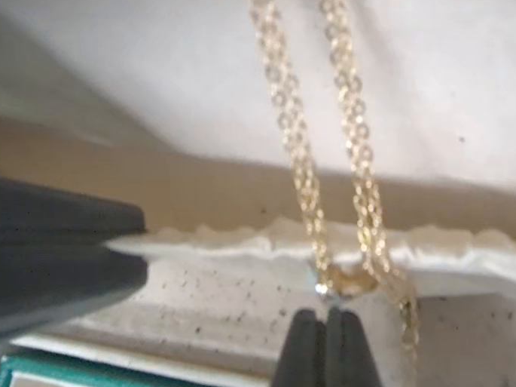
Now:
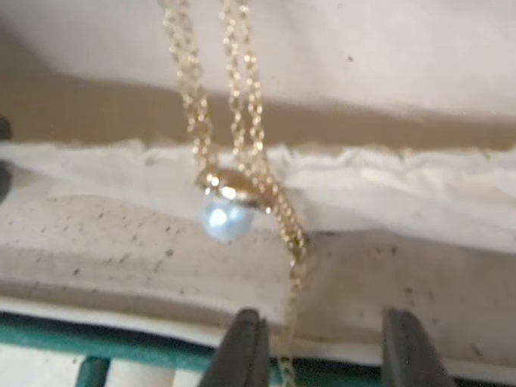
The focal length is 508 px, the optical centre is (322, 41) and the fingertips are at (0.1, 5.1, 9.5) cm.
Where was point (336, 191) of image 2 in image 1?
[454, 275]
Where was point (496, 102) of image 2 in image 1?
out of view
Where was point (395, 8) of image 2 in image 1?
[511, 95]
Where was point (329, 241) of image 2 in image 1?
[440, 305]
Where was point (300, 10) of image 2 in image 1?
[410, 98]
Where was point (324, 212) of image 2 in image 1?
[438, 284]
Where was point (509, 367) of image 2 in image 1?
out of view
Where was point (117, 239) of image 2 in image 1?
[232, 297]
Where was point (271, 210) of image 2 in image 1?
[385, 282]
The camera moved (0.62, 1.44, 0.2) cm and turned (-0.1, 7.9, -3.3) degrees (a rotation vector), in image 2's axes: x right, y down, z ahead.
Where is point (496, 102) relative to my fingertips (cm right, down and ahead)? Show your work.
Same point in image 1: out of view, so can't triangulate
Depth by eye ≈ 9.2 cm
Right of the camera = (x − centre x) × depth ÷ focal length = (496 − 322) × 9.2 ÷ 508 = 3.2 cm
Down from the camera = (y − centre y) × depth ÷ focal length = (102 − 41) × 9.2 ÷ 508 = 1.1 cm
Offset = (right, down, depth) − fingertips = (3.2, 1.1, 9.2) − (0.1, 5.1, 9.5) = (3.1, -4.0, -0.3) cm
Between the fingers? no
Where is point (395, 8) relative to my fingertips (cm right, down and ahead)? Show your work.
Same point in image 1: (511, 95)
Lens distortion: small
With the camera's turn undone = (511, 95) rotated by (0.1, -7.9, 3.3) degrees = (431, 100)
Shift in y = 100 − 8 = 92 px
Pixels from centre = 100 − 41 = 59 px
Depth = (focal length × move down − pixels from centre × move ahead) ÷ shift = (508 × 1.44 − 59 × 0.2) ÷ 92 = (731.52 − 11.8) ÷ 92 = 719.72 ÷ 92 = 7.8 cm
Right of the camera = (x − centre x) × depth ÷ focal length = (395 − 322) × 7.8 ÷ 508 = 1.1 cm
Down from the camera = (y − centre y) × depth ÷ focal length = (8 − 41) × 7.8 ÷ 508 = -0.5 cm
Offset = (right, down, depth) − fingertips = (1.1, -0.5, 7.8) − (0.1, 5.1, 9.5) = (1.0, -5.6, -1.7) cm
Between the fingers? no
